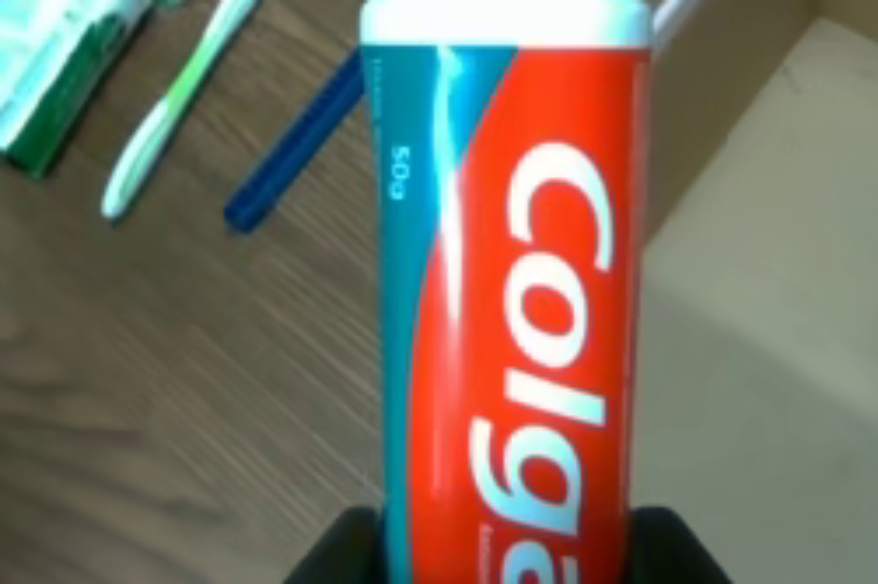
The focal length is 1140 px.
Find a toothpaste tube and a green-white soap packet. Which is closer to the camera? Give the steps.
Toothpaste tube: pixel (508, 26), depth ≈ 7.8 cm
Green-white soap packet: pixel (8, 96), depth ≈ 44.2 cm
Compare the depths: 7.8 < 44.2
Closer: toothpaste tube
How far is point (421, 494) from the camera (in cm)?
8.1
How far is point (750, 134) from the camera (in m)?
0.386
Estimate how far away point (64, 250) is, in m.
0.438
